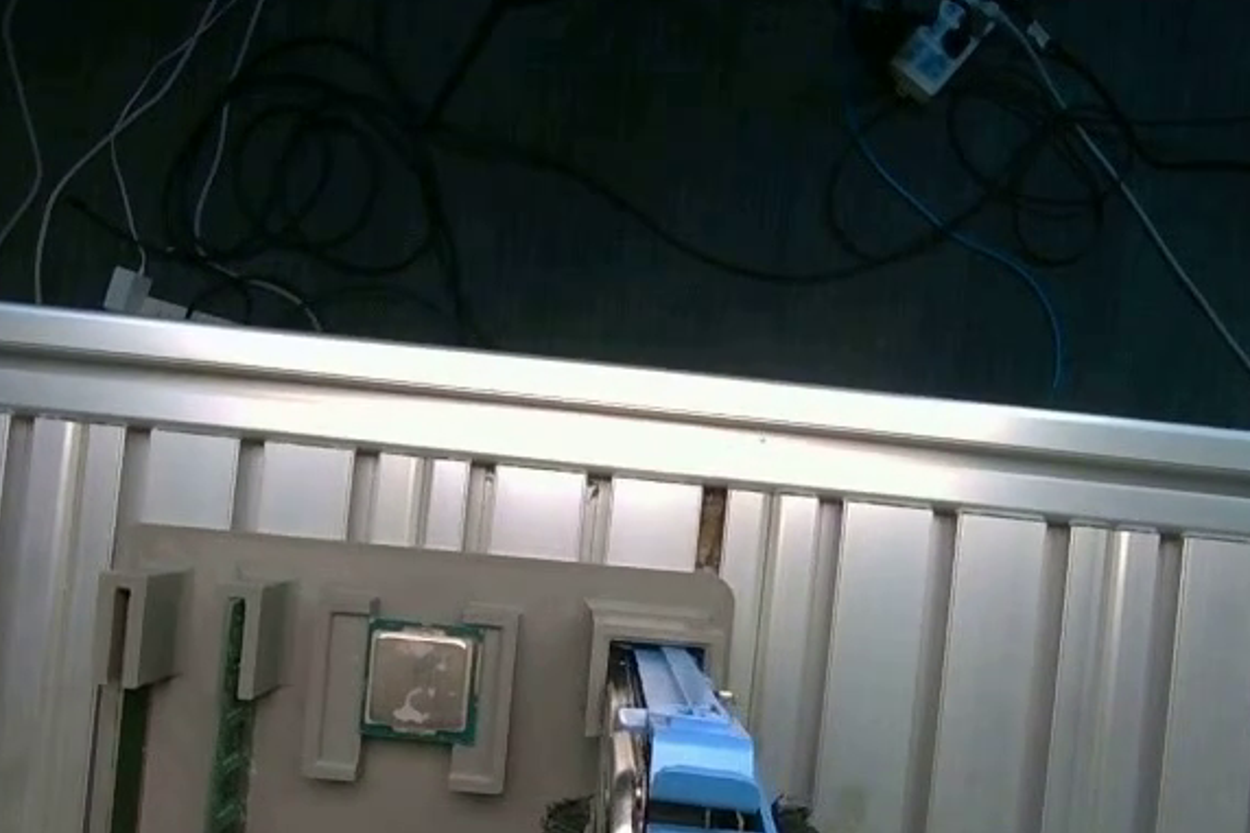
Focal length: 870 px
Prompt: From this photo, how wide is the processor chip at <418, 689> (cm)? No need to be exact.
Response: 3 cm

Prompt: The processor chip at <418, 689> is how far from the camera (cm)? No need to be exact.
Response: 27 cm

